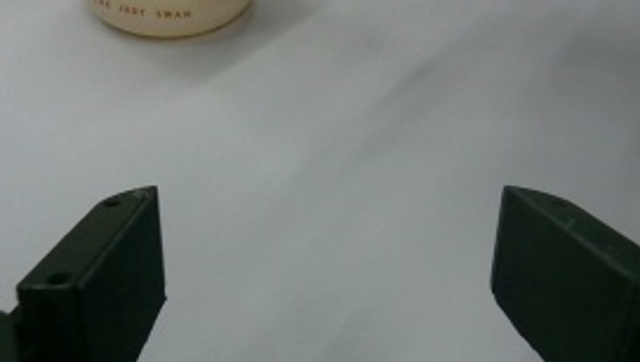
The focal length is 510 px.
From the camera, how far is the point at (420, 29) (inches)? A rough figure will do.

~12 inches.

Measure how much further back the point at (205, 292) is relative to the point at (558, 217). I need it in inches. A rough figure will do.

~4 inches.

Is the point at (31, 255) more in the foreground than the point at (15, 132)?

Yes.

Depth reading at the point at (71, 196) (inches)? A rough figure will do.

~8 inches.

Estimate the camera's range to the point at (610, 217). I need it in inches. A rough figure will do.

~9 inches.

